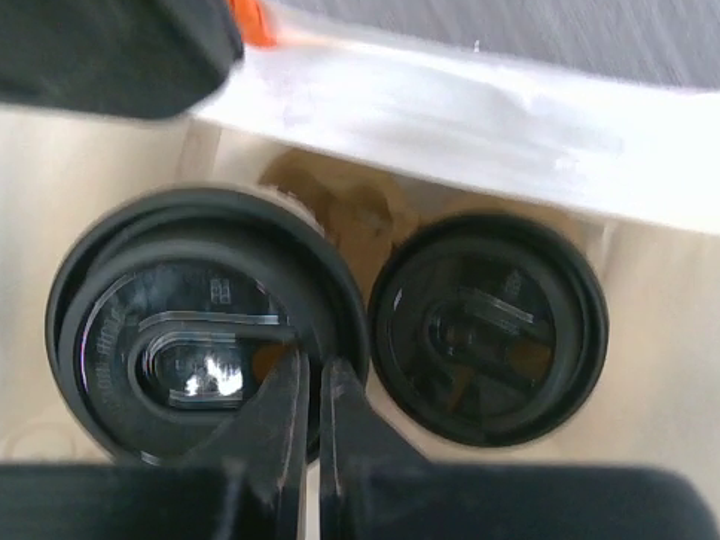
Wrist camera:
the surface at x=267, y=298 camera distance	14cm
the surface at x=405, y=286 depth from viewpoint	22cm
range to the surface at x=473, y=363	21cm
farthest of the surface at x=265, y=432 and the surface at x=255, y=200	the surface at x=255, y=200
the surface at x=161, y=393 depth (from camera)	14cm
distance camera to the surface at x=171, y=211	14cm
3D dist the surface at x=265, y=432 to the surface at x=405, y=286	14cm
